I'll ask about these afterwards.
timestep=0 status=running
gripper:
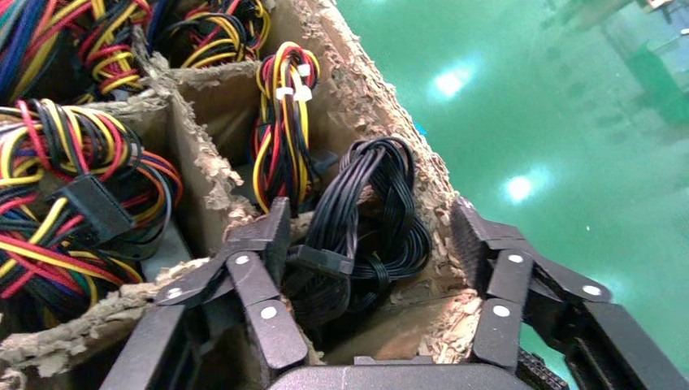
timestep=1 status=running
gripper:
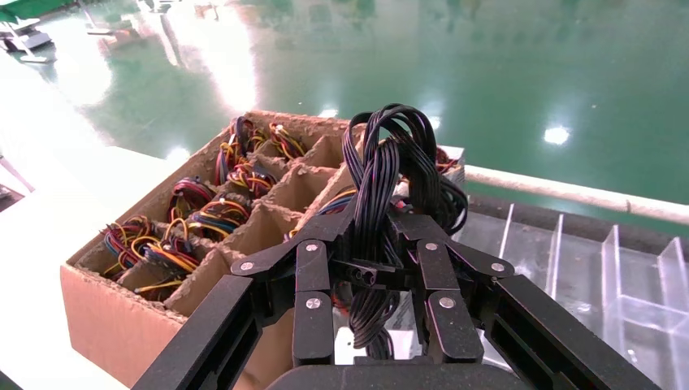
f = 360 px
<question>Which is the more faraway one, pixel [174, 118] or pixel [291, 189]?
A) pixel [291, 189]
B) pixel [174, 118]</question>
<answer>B</answer>
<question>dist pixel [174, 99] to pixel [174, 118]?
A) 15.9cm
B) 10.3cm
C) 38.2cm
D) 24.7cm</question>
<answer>C</answer>
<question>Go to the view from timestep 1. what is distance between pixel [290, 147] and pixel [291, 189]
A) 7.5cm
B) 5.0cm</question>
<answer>A</answer>
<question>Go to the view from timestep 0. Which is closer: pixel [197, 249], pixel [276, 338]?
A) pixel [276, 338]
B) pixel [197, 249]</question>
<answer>A</answer>
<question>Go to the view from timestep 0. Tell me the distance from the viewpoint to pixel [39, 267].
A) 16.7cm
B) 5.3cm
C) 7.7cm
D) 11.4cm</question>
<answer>D</answer>
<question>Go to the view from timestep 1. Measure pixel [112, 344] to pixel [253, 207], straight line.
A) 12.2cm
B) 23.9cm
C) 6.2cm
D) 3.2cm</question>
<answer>B</answer>
